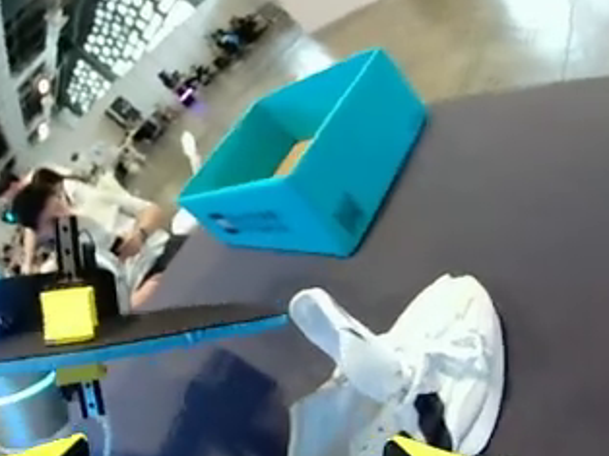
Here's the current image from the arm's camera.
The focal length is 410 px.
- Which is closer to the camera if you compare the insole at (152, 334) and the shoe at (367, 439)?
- the insole
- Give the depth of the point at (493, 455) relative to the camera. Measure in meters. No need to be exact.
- 0.25 m
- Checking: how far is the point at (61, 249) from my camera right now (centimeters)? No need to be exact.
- 22 cm
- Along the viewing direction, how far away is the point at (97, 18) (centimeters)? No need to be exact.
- 647 cm
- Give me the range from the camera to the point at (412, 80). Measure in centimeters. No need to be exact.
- 270 cm
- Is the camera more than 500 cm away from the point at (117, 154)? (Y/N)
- Y
